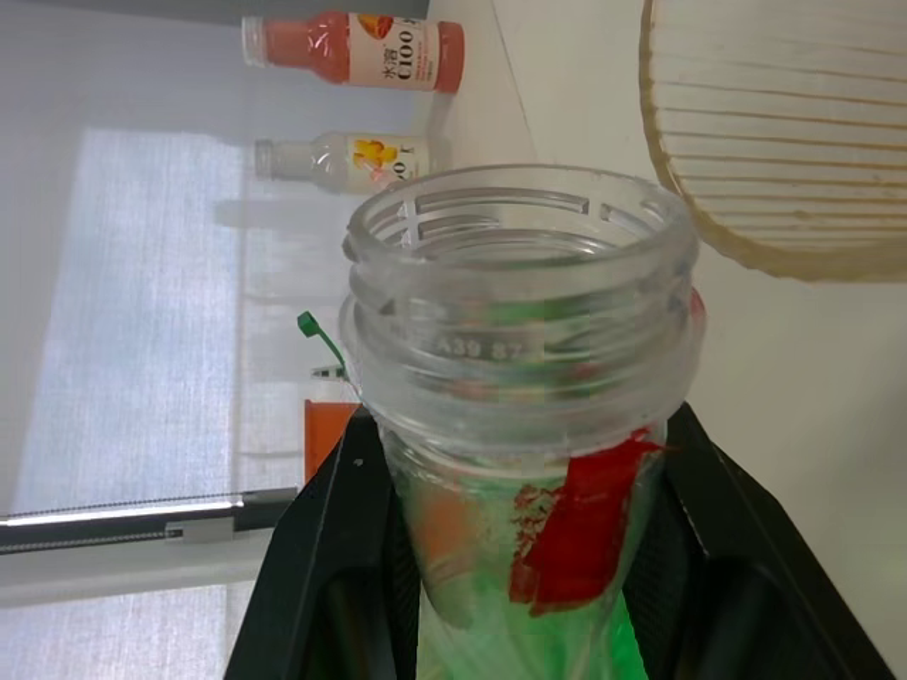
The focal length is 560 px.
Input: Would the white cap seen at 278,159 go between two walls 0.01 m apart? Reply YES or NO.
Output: NO.
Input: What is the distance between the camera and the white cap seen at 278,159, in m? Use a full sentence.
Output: The range from the camera to the white cap seen at 278,159 is 0.543 m.
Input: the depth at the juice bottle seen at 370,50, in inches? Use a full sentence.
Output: The juice bottle seen at 370,50 is at a depth of 19.6 in.
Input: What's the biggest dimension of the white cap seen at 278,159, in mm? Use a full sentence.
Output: The longest measurement of the white cap seen at 278,159 is around 57 mm.
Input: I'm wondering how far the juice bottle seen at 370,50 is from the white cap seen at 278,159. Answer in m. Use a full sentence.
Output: The white cap seen at 278,159 and the juice bottle seen at 370,50 are 0.136 m apart.
